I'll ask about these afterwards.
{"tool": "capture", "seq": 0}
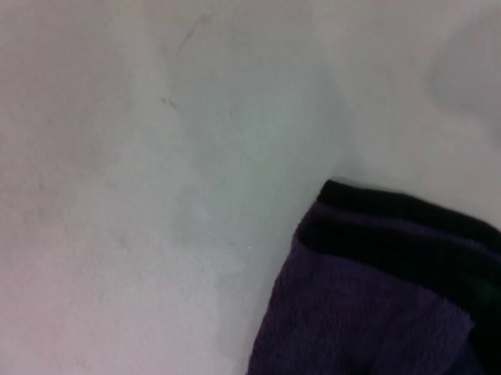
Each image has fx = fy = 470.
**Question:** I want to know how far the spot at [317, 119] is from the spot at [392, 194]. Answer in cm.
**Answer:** 3.8 cm

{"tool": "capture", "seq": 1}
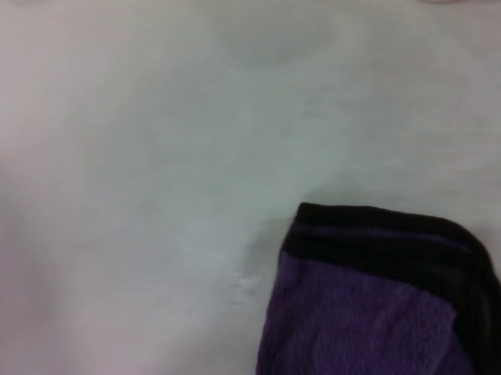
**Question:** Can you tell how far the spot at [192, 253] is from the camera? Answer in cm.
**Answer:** 20.2 cm

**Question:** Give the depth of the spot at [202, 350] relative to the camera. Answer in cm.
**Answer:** 19.3 cm

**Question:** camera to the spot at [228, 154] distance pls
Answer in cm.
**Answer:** 21.1 cm

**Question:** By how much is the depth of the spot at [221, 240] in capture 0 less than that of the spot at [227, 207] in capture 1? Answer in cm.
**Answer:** 3.2 cm

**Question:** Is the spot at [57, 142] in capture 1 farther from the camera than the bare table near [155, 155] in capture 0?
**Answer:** Yep

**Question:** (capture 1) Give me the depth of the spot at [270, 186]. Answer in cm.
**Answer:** 20.6 cm

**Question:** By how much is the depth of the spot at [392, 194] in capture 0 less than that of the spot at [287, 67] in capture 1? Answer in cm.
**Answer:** 4.8 cm

